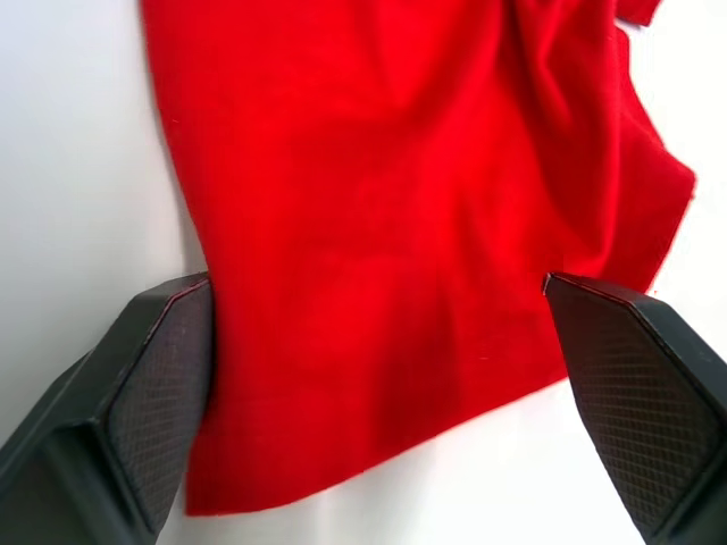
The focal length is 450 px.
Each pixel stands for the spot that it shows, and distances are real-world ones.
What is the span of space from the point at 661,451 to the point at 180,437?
0.241 feet

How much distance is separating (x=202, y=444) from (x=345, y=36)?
0.344ft

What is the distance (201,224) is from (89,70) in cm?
4.1

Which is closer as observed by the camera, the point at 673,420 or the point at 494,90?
the point at 673,420

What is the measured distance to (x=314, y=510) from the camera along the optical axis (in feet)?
0.30

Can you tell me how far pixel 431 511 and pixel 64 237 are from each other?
9.9 centimetres

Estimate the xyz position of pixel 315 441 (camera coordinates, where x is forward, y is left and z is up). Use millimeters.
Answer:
(93, 10, -36)

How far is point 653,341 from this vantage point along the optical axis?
0.214 feet

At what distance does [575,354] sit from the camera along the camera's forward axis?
8.8 centimetres

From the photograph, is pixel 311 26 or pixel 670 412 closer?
pixel 670 412

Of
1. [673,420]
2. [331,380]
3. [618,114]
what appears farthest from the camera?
[618,114]

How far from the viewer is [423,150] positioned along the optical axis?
12.2 centimetres

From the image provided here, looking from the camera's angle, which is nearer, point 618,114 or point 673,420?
point 673,420

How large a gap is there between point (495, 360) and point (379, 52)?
0.296ft

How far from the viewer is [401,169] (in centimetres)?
11.7

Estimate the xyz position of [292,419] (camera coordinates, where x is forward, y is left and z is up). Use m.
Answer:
(0.091, 0.015, -0.031)

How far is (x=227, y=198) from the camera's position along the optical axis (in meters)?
0.10

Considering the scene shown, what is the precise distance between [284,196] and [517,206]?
2.92 inches

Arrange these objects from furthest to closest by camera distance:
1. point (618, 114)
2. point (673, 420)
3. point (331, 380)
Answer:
point (618, 114), point (331, 380), point (673, 420)

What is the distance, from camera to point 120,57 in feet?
0.32

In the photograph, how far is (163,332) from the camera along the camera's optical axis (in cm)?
6.7

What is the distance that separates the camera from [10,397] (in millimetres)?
74

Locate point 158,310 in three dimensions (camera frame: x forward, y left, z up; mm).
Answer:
(67, 31, -6)
